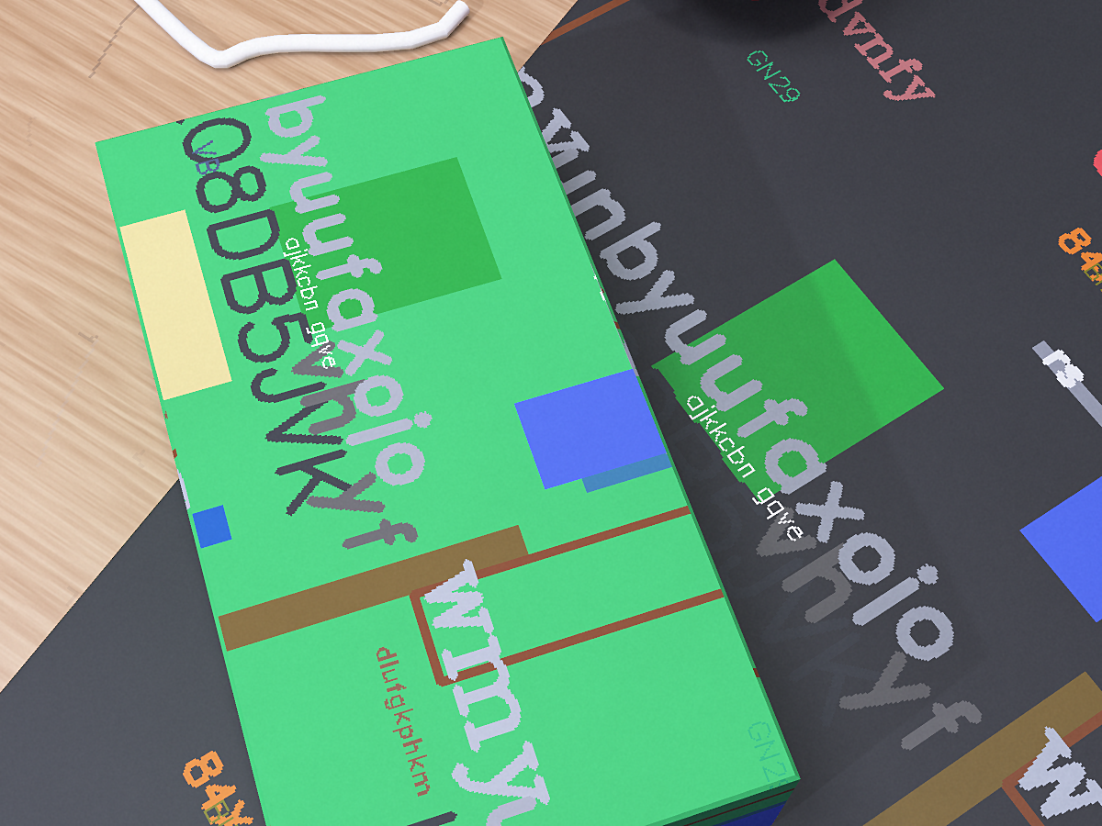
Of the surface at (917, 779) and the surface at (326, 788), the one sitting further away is the surface at (917, 779).
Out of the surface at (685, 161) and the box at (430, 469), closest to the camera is the box at (430, 469).
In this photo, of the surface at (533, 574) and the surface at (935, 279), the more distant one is the surface at (935, 279).
